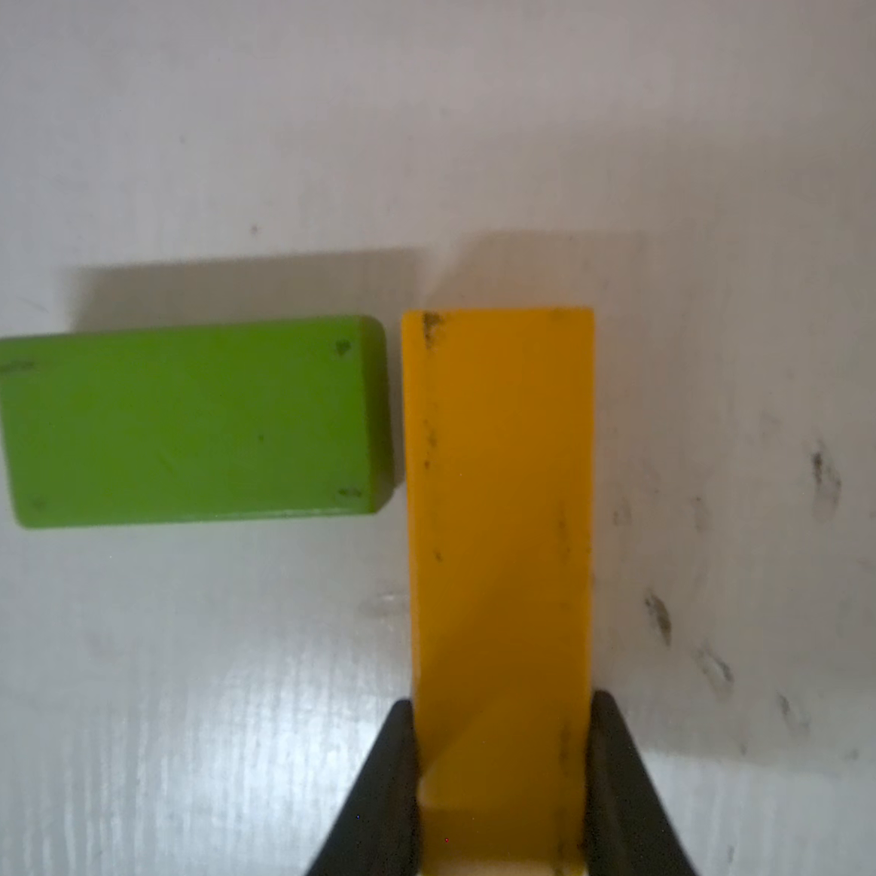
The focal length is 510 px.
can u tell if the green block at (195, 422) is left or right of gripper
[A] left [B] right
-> [A]
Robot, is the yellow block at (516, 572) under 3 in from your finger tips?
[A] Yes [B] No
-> [A]
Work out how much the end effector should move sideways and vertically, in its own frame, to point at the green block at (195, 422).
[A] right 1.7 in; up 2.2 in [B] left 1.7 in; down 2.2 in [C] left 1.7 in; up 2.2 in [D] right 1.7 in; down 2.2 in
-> [C]
